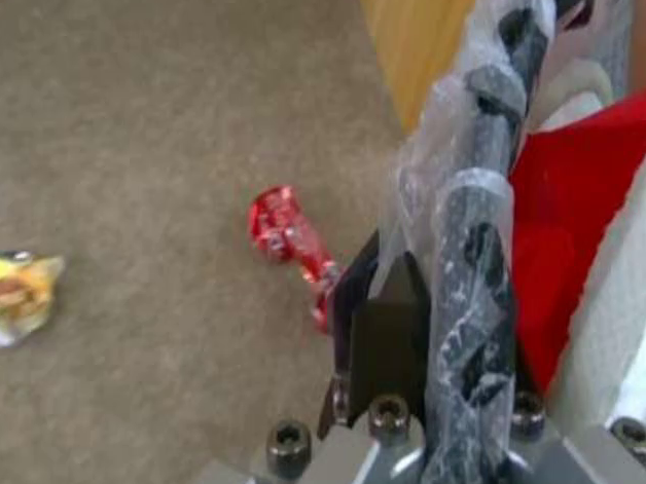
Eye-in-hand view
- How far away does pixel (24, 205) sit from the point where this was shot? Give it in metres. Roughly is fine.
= 0.47
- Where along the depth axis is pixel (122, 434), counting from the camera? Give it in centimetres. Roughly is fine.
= 41
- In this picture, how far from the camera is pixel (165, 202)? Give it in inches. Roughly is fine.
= 19
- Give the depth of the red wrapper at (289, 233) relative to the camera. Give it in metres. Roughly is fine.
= 0.46
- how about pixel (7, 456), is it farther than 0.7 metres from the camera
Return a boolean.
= false
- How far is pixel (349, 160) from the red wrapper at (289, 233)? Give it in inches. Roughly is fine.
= 4
